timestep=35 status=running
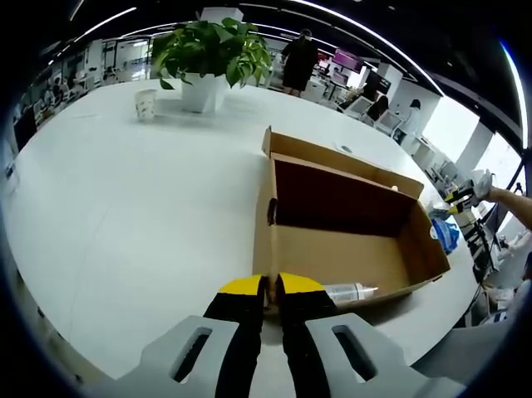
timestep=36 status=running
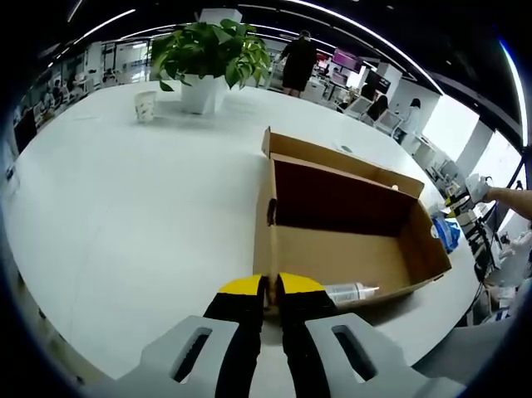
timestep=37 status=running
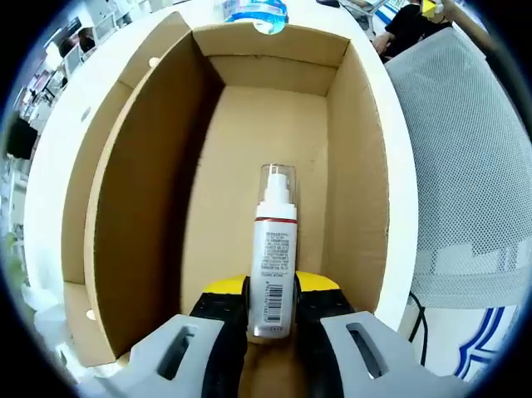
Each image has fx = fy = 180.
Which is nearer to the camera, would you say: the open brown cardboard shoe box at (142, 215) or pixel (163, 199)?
The open brown cardboard shoe box at (142, 215).
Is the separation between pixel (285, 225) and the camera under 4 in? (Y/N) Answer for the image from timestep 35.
N.
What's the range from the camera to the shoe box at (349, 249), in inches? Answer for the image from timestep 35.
Roughly 9.6 in.
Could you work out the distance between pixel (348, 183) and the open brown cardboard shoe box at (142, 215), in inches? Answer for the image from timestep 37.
Roughly 6.1 in.
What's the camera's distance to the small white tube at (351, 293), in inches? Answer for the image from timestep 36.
Roughly 6.5 in.
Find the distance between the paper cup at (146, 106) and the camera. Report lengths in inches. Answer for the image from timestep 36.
Roughly 13.3 in.
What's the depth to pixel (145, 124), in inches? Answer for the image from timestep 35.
Roughly 14.0 in.
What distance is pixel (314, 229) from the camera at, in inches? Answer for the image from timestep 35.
Roughly 10.1 in.
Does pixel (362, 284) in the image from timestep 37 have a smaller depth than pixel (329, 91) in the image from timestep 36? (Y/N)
Y.
